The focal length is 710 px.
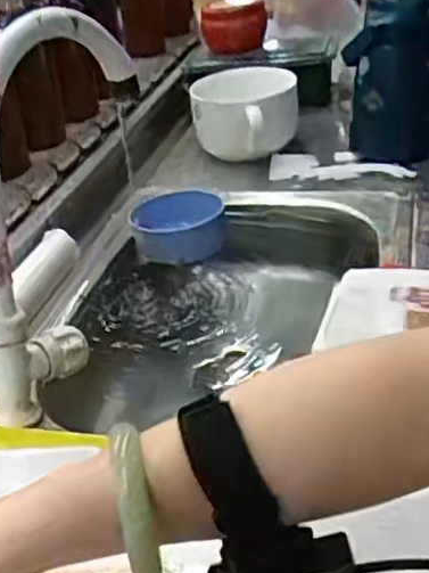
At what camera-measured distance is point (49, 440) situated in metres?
0.525

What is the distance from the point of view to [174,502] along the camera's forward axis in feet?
0.995

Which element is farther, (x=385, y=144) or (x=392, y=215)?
(x=385, y=144)

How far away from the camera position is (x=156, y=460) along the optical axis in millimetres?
311

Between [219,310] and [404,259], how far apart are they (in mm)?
200

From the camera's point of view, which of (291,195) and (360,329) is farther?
(291,195)

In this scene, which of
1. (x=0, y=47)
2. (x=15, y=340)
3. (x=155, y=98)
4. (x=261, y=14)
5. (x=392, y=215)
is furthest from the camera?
(x=155, y=98)

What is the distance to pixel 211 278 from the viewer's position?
0.771 metres

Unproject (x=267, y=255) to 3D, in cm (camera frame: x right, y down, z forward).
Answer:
(6.2, -3.6, 84.0)

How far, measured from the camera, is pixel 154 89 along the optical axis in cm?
125.0

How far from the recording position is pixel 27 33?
501 millimetres

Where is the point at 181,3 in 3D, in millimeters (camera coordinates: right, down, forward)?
(-65, -549, 1419)

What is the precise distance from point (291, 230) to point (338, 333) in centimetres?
26.4

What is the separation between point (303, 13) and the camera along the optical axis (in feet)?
4.666

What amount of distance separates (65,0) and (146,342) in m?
0.621

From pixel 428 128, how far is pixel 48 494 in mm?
802

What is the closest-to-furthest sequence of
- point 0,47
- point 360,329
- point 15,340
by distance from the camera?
point 0,47, point 15,340, point 360,329

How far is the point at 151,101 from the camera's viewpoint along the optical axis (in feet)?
4.047

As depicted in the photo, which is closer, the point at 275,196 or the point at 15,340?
the point at 15,340

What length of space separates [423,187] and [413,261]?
16.1 centimetres

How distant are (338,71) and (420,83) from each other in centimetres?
23.9

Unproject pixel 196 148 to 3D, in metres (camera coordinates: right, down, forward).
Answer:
(-0.026, -0.193, 1.017)

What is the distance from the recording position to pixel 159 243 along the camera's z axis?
794 mm
